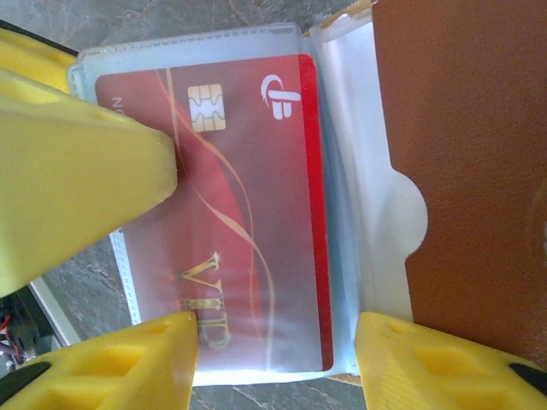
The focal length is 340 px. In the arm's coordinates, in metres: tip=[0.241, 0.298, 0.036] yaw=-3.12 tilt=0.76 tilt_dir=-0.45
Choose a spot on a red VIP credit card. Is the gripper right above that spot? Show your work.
Red VIP credit card: pixel (231, 251)
Where the gripper would land: (278, 327)
Error right in the image ≈ -0.009 m
Error up in the image ≈ 0.022 m
Image right, in the arm's axes = (cos(yaw), sin(yaw)) = (cos(-3.12), sin(-3.12)) = (-1.000, -0.022)
Image up, in the arm's axes = (-sin(yaw), cos(yaw)) = (0.022, -1.000)
Move = error right × image right + error up × image up = -0.009 × (-1.000, -0.022) + 0.022 × (0.022, -1.000) = (0.009, -0.022) m
New position = tip + move = (0.241, 0.298) + (0.009, -0.022) = (0.250, 0.276) m
Length of the move = √(0.009² + (-0.022)²) = 0.024 m
Lined up (within 0.02 m)? 0.024 ≥ 0.02, so no
